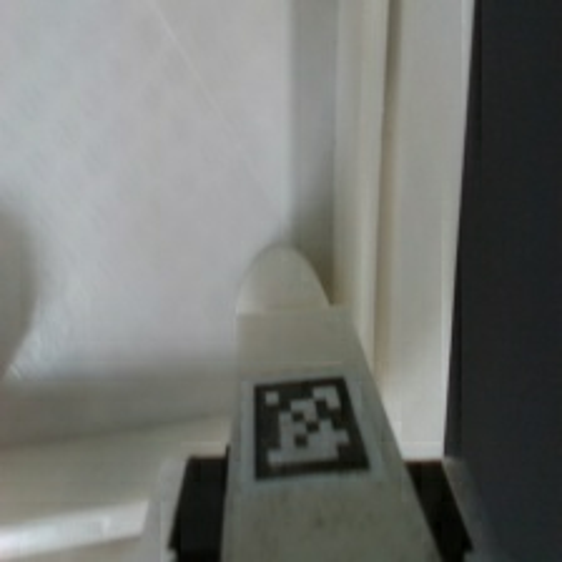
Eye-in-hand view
Operator: Of pixel (365, 159) and pixel (274, 131), which has the smaller depth? Answer in a sentence.
Robot: The closer one is pixel (365, 159).
Operator: Can you tell how far pixel (334, 86) is from the camera? Tell me briefly.
Robot: Approximately 0.130 meters.
Operator: Quick one: depth of pixel (171, 84)? Tell me briefly.
Robot: Roughly 0.124 meters.
Operator: Please tell me whether pixel (382, 181) or pixel (6, 355) is farther from the camera. Tell me briefly.
Robot: Looks like pixel (6, 355).
